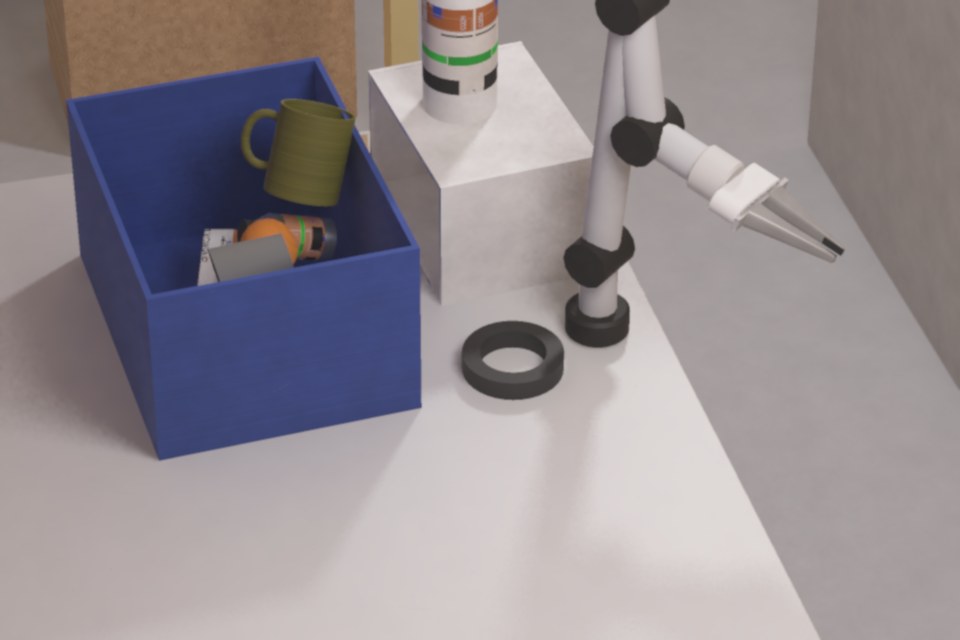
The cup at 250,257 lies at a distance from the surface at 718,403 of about 1.43 m.
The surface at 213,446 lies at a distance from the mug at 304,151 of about 0.35 m.
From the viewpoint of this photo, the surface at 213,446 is 3.49 m away.
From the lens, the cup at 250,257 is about 3.47 m away.
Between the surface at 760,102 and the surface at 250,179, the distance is 1.80 m.
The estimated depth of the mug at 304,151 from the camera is 3.56 m.
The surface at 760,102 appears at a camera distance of 5.40 m.
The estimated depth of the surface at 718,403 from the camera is 4.75 m.
